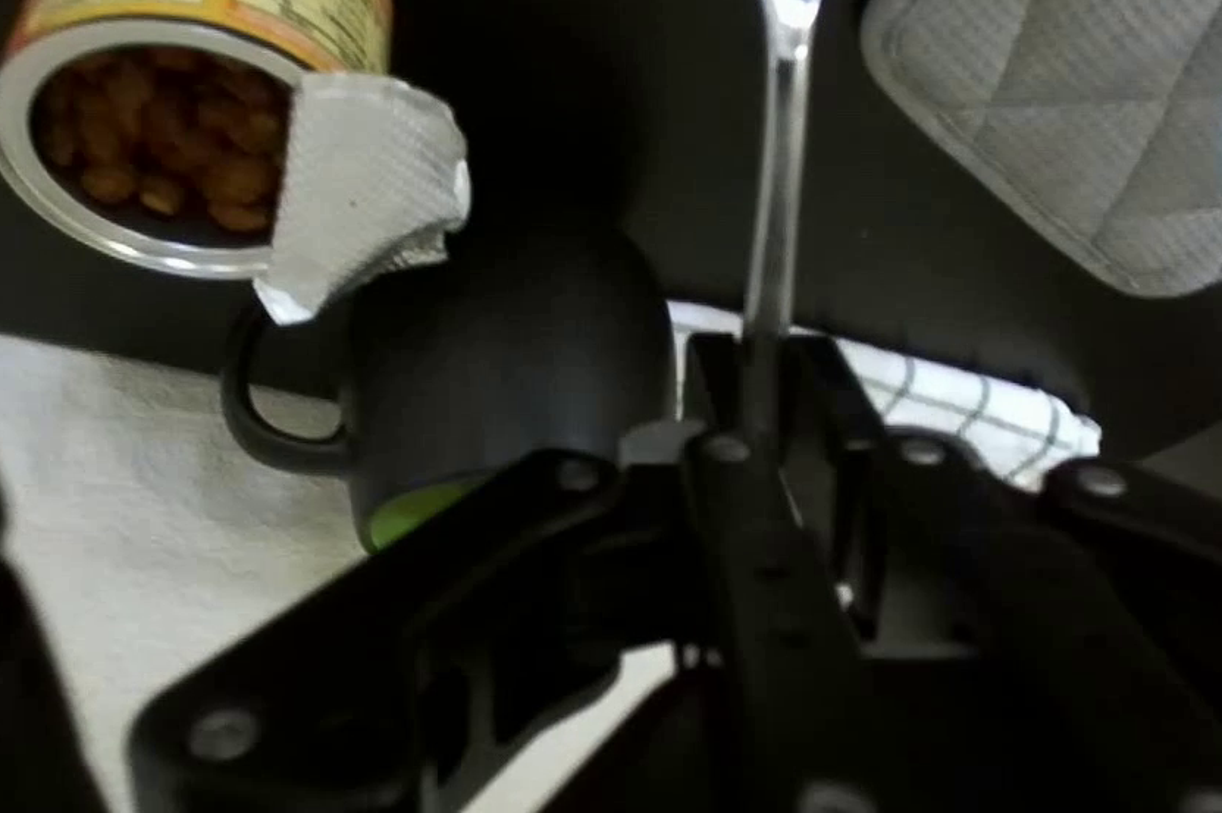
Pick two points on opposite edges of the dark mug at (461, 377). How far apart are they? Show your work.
True span ≈ 13.2 cm
Edges: (244, 448), (668, 311)
Apparent span = √((668 - 244)² + (448 - 311)²) = 446 px
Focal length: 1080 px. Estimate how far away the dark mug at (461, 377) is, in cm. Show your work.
Distance from the camera = focal length × true span / apparent span = 1080 × 13.2 / 446 = 32.0 cm
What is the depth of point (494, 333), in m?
0.29
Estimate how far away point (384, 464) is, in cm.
29.0
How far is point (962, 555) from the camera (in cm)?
10.1
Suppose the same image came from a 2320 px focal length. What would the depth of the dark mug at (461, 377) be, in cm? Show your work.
Distance from the camera = focal length × true span / apparent span = 2320 × 13.2 / 446 = 68.7 cm
